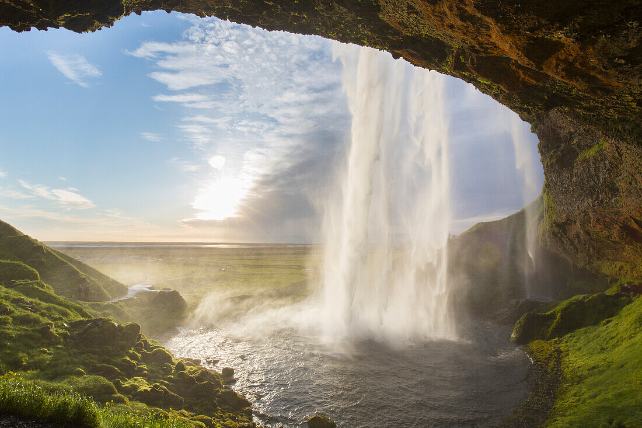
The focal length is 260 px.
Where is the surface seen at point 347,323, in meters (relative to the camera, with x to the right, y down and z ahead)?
(2.75, 11.29, 27.31)

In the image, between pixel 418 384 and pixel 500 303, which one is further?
pixel 500 303

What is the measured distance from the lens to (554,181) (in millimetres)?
22516

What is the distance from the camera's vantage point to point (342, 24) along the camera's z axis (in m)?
11.2

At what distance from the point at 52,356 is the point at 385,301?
1130 inches

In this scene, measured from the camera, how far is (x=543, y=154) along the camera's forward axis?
2362 centimetres

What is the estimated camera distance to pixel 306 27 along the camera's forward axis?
11820 millimetres

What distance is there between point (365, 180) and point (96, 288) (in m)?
31.1

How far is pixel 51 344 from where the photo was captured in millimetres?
13781

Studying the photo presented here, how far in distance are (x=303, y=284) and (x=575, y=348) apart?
128 feet

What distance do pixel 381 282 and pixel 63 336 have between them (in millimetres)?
29236

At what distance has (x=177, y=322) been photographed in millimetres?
29016

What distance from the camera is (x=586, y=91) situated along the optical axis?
966 centimetres

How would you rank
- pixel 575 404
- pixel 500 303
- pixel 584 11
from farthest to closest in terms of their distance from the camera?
pixel 500 303
pixel 575 404
pixel 584 11

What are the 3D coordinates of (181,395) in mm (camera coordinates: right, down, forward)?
(-7626, 9944, 14469)

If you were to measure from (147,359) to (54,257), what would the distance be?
1807cm

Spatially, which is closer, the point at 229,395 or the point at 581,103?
the point at 581,103

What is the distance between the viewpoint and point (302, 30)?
12.0 meters

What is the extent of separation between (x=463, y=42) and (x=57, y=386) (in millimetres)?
21728

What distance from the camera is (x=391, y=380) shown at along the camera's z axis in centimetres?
1722

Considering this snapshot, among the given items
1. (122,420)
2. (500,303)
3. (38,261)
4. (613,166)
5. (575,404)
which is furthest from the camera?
(500,303)

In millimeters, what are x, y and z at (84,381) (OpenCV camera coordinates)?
(-10881, 7720, 12172)
